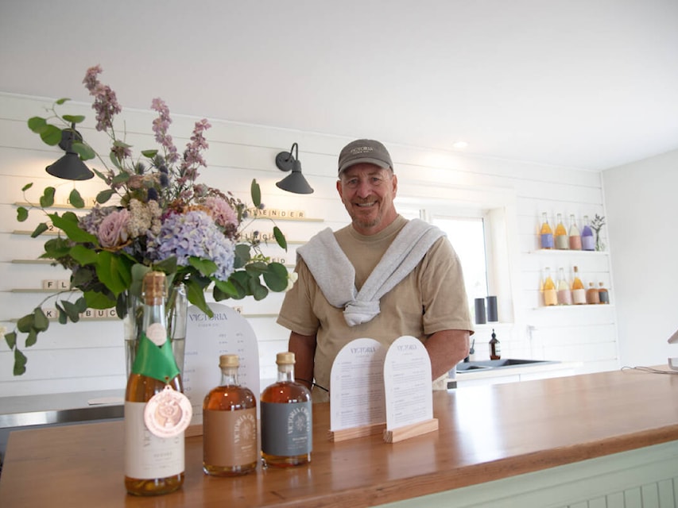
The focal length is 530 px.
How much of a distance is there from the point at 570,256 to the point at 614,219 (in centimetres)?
62

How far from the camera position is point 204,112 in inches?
134

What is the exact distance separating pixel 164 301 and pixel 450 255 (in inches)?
39.3

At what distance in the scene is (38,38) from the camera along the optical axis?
2.44m

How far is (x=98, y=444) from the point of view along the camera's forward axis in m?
1.05

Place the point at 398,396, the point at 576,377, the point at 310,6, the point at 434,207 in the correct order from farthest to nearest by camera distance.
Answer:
the point at 434,207, the point at 310,6, the point at 576,377, the point at 398,396

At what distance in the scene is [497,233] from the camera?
4.62 m

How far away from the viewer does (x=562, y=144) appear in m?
4.33

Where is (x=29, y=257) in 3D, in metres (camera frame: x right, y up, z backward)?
(-1.73, -0.02, -2.95)

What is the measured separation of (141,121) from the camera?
329 cm

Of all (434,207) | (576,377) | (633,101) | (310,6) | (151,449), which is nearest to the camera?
(151,449)

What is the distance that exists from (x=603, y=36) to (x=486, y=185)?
1923mm

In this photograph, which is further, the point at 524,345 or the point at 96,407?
the point at 524,345

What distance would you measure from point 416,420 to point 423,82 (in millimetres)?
2436

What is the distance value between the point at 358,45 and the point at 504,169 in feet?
7.99

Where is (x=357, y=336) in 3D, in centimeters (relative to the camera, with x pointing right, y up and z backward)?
(6, -25, -162)

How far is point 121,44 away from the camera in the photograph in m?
2.51

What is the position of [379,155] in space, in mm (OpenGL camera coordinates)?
(127, 311, -1671)

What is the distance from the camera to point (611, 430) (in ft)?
3.43

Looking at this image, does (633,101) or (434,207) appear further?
(434,207)

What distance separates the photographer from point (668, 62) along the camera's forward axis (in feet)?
9.88

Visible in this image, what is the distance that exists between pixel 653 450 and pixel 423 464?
25.5 inches

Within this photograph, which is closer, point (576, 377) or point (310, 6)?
point (576, 377)
